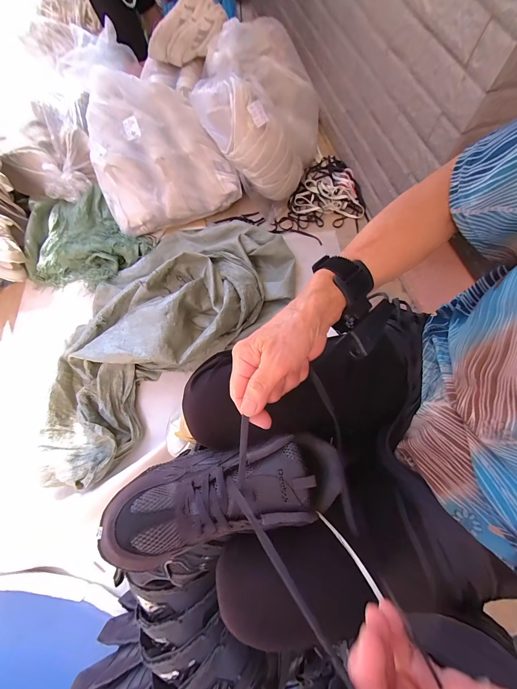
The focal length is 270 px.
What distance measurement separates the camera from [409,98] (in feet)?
2.10

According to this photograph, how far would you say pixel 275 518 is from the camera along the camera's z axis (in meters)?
0.26

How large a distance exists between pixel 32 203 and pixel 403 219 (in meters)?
1.20

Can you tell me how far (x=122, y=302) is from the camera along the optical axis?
79.1cm

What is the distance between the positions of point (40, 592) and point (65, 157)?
1.23 meters

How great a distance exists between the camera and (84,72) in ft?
3.73

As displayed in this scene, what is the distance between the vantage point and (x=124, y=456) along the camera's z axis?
68.1 cm

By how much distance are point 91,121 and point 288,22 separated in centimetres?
93.2

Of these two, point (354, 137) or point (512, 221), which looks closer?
point (512, 221)

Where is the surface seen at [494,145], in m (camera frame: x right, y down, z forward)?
(0.200, -0.167, 0.231)

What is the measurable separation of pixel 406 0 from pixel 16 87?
1552 mm

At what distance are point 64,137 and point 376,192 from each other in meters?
1.00

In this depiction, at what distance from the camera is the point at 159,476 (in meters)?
0.29

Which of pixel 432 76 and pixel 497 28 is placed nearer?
pixel 497 28

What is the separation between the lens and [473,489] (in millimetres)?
271

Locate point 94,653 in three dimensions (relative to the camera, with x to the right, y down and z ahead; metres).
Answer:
(-0.338, 0.642, 0.546)

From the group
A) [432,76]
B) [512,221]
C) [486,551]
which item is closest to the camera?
[512,221]

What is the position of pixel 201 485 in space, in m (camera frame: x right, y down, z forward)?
(-0.058, 0.144, 0.272)

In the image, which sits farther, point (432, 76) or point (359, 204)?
point (359, 204)

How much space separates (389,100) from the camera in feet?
2.33

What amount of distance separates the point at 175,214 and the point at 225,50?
44.9 cm

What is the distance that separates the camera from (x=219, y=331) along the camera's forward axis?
729 millimetres

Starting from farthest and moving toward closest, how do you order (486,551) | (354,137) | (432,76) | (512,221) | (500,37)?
(354,137) > (432,76) > (500,37) > (486,551) > (512,221)
